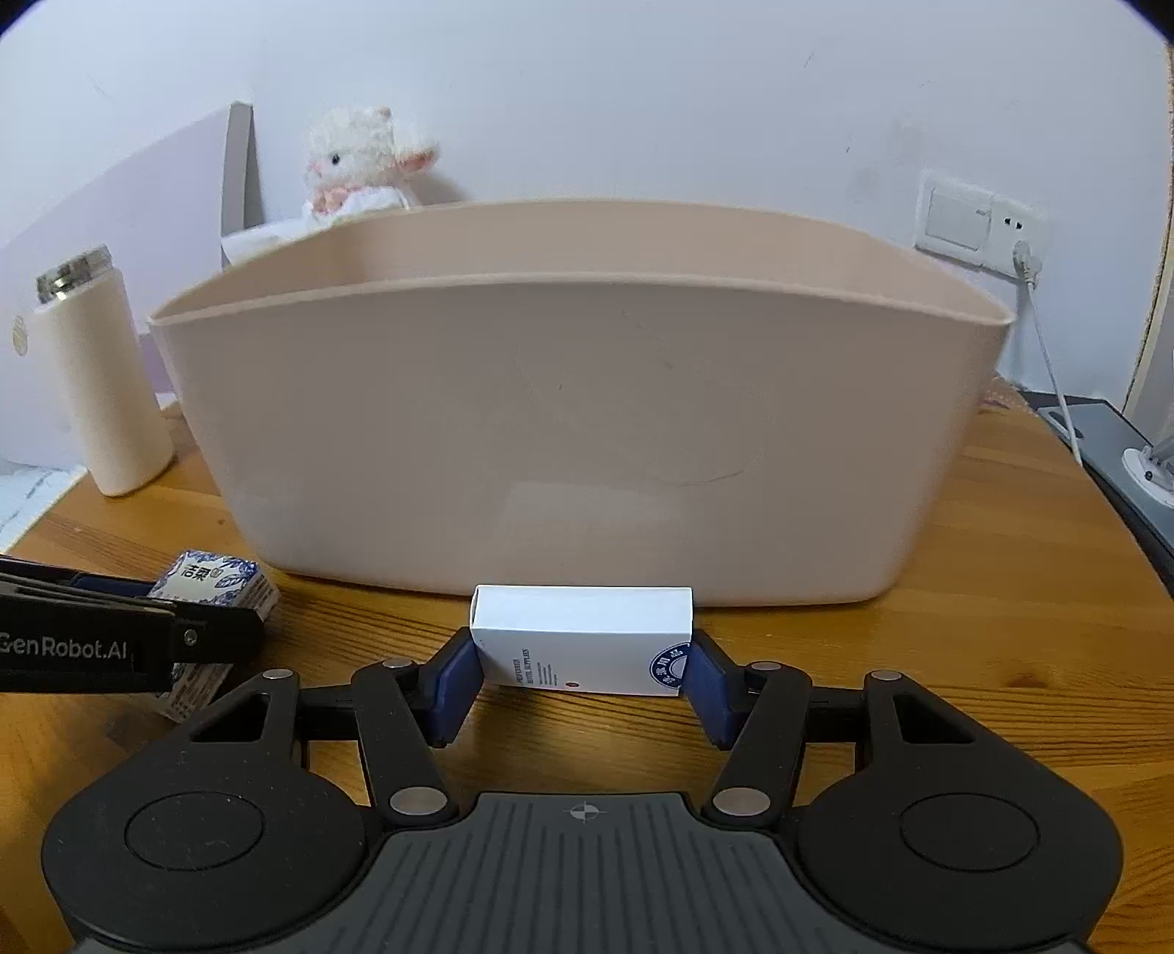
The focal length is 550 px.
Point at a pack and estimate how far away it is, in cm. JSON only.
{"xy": [213, 584], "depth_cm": 15.2}
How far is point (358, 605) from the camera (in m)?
0.18
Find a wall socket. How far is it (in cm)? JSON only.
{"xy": [976, 221], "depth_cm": 39.1}
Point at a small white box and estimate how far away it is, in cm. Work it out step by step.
Pixel: (582, 637)
Endpoints: (473, 640), (689, 642)
Apparent size = sqrt((689 - 473)**2 + (642 - 640)**2) = 216 px
Physical size ~ 5.1 cm
Distance = focal length * physical size / apparent size = 550 * 5.1 / 216 = 13.0 cm
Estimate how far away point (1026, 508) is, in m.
0.23
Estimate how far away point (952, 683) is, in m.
0.15
